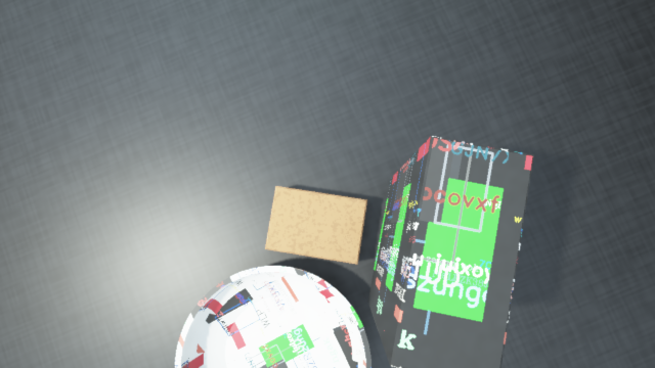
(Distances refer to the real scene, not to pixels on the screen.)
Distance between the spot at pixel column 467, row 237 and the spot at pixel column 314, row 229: 12.0 centimeters
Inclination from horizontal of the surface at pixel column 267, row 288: 35 degrees
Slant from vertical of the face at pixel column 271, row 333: 90 degrees
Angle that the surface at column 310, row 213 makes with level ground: 0 degrees
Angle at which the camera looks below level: 84 degrees
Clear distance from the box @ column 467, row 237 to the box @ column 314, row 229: 1.1 centimeters
